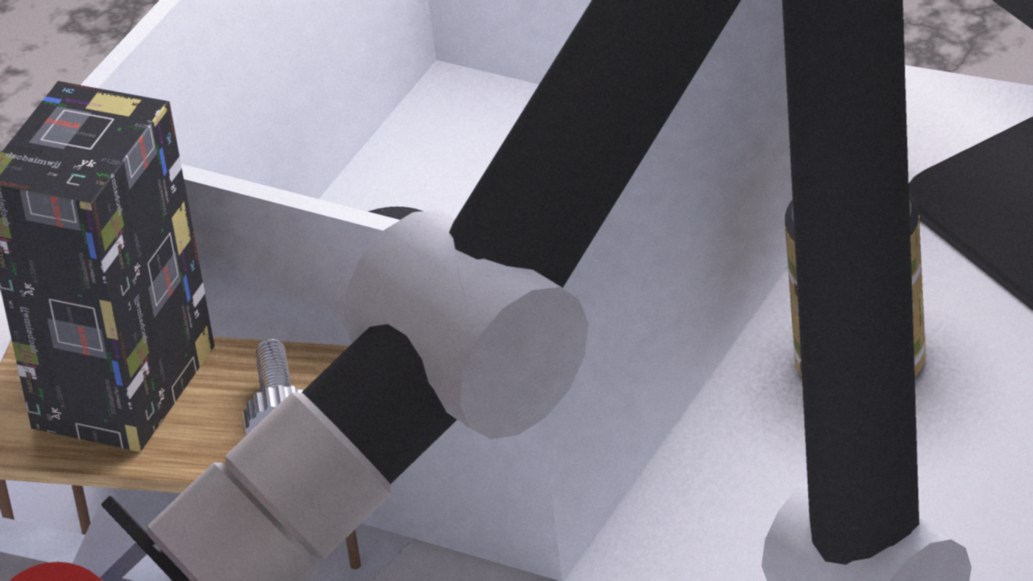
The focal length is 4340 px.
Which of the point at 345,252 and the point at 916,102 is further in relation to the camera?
the point at 916,102

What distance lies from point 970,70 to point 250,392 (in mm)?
1694

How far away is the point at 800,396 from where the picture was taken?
96.06 inches

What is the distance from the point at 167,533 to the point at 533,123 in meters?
0.230

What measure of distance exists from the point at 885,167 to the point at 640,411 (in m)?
0.429

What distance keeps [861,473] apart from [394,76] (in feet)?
2.170

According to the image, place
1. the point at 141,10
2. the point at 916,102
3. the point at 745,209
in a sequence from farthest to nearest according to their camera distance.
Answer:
the point at 141,10 → the point at 916,102 → the point at 745,209

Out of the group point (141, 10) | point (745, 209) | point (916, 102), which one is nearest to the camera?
point (745, 209)

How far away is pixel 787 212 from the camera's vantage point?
239.6 centimetres

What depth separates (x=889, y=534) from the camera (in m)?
2.120

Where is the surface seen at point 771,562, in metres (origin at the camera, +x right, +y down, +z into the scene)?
(0.127, 0.136, 2.166)

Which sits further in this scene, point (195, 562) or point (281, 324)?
point (281, 324)

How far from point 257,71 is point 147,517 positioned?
0.908 ft

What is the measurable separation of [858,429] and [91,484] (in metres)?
0.408

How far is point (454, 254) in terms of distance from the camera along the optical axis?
1.814 metres

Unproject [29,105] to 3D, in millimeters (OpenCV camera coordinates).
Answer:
(-441, -168, 3936)

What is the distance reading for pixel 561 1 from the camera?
263.1cm

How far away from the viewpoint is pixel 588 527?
7.727 feet

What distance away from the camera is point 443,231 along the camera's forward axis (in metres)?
1.827

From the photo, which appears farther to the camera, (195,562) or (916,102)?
(916,102)

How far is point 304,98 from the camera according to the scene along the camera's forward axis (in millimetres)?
2570

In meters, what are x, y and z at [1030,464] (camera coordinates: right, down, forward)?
(0.281, 0.096, 2.378)

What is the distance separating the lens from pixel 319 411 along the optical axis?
180.5 cm
